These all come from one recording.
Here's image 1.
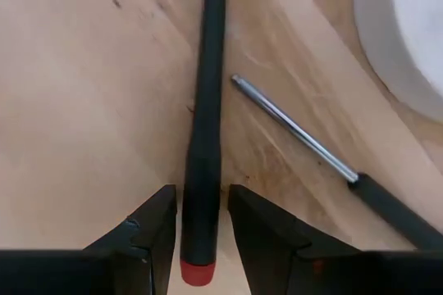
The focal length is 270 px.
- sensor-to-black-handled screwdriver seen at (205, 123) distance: 95 mm
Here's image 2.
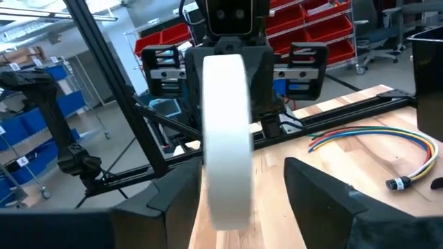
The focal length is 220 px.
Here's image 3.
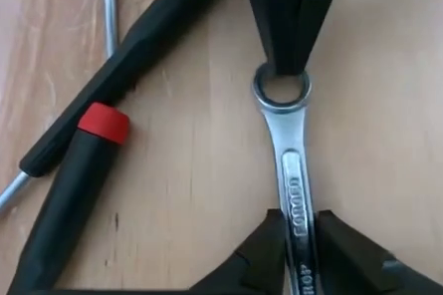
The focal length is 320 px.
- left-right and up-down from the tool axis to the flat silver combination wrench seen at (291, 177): Left 4 mm, up 18 mm
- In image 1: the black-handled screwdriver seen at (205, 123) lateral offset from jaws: Left 2 mm
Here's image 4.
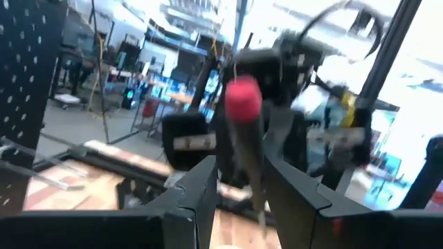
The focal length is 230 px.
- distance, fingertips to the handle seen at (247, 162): 4 mm
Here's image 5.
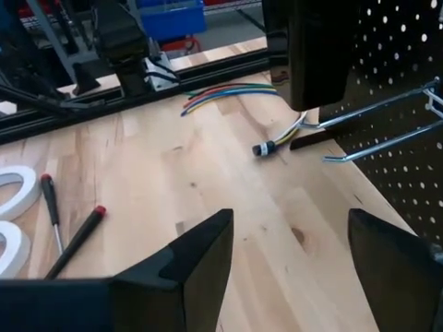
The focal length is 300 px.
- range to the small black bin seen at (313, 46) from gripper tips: 217 mm
